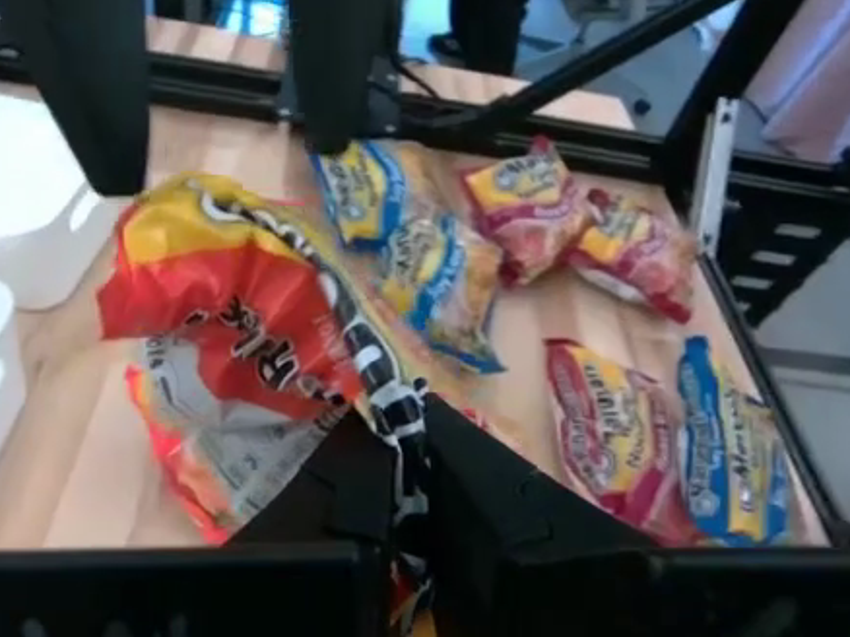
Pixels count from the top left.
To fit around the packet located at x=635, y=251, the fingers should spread 9.6 cm.
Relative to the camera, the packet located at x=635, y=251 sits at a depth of 53.1 cm.
